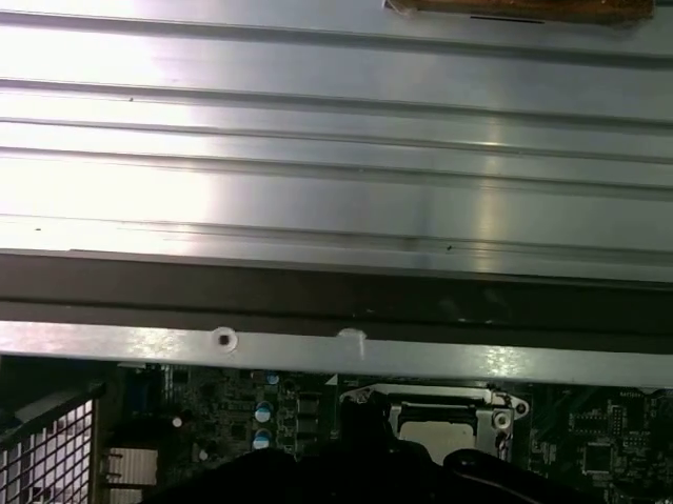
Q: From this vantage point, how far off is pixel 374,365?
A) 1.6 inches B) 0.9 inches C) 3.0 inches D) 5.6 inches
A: C
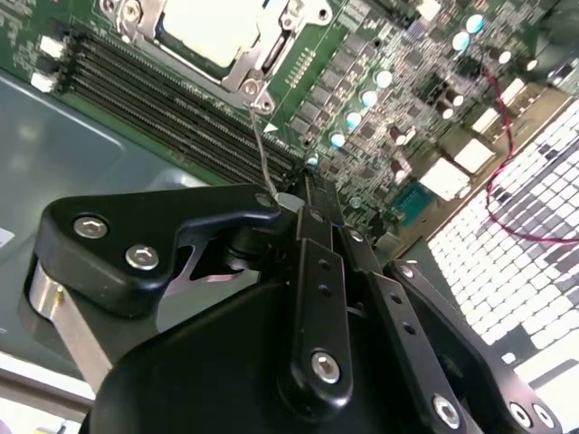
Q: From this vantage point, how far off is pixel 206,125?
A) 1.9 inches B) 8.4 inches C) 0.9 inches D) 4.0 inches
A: B
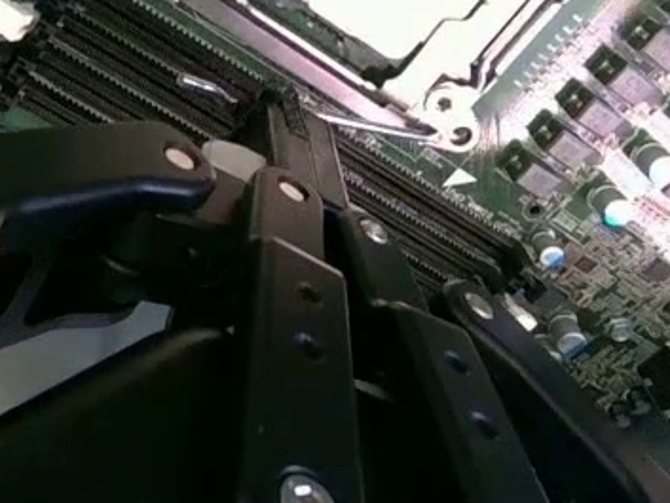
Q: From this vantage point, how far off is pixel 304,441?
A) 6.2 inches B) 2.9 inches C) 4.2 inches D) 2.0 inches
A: B
